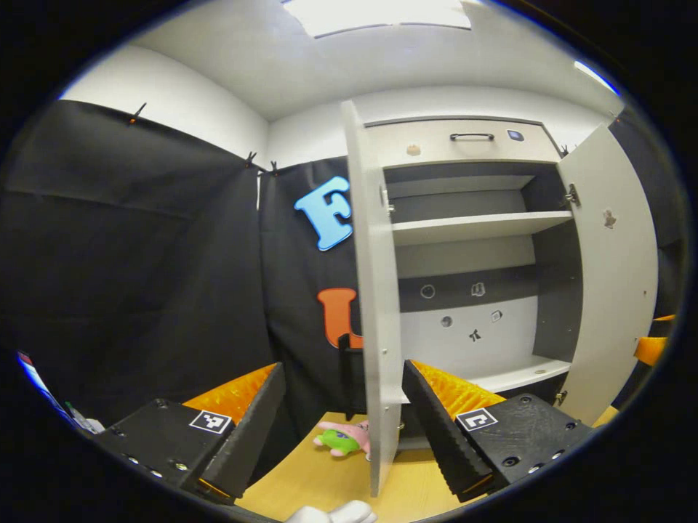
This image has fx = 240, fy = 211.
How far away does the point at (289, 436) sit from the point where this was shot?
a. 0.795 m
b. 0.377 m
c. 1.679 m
a. 0.795 m
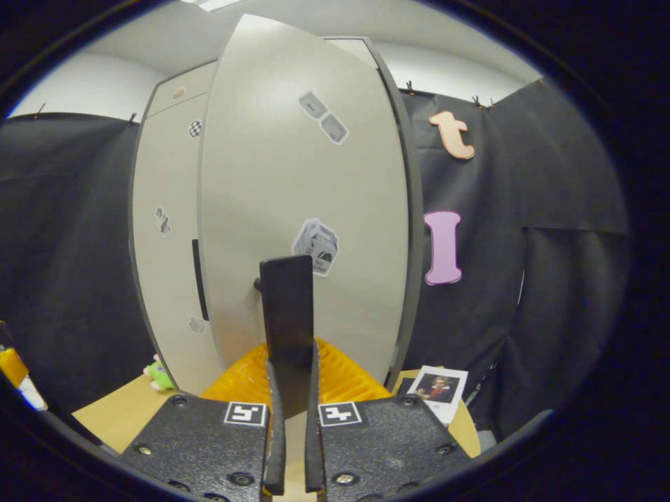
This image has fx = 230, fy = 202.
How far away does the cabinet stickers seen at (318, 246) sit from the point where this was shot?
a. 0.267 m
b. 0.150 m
b. 0.150 m
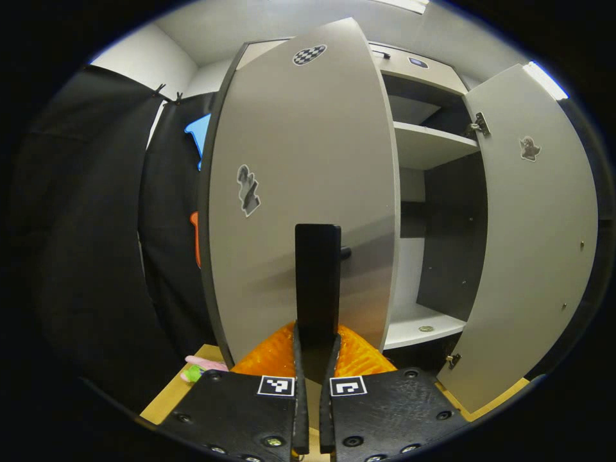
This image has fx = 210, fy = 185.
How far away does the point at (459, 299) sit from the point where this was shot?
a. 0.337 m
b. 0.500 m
a. 0.337 m
